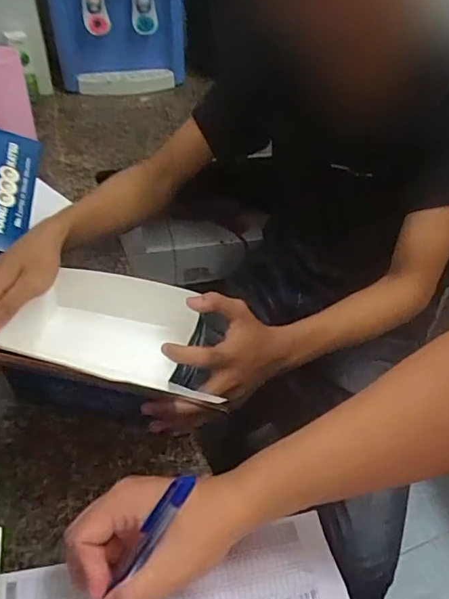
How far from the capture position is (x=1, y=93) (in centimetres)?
88.5

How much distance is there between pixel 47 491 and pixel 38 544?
4.9 centimetres

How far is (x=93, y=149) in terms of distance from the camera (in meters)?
0.98

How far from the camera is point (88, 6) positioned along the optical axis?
42.40 inches

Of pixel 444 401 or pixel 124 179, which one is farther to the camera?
pixel 124 179

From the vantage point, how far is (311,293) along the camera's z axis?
0.87 m

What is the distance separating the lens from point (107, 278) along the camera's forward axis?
57.8 cm

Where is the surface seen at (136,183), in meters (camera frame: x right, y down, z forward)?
(-0.123, -0.163, 0.737)

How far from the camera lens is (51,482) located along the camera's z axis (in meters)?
0.50

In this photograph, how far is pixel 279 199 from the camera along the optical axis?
1199 mm

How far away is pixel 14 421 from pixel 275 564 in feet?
0.96

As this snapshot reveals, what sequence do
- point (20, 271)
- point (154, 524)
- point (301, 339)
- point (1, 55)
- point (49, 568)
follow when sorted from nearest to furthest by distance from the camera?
point (154, 524)
point (49, 568)
point (20, 271)
point (301, 339)
point (1, 55)

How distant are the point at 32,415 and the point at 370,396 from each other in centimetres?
34.4

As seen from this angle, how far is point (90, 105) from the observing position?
3.681 ft

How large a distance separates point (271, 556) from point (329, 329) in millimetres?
278

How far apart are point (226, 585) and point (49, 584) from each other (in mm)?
139

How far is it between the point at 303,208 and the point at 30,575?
3.284ft

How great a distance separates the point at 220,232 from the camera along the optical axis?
119.8 centimetres

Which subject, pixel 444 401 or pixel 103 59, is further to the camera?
pixel 103 59

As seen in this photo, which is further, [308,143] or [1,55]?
[308,143]

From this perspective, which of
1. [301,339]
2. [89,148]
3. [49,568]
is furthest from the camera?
[89,148]

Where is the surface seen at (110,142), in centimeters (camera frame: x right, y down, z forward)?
(-21.7, -30.0, 100.1)

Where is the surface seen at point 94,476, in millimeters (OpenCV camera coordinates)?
(-123, 169, 501)
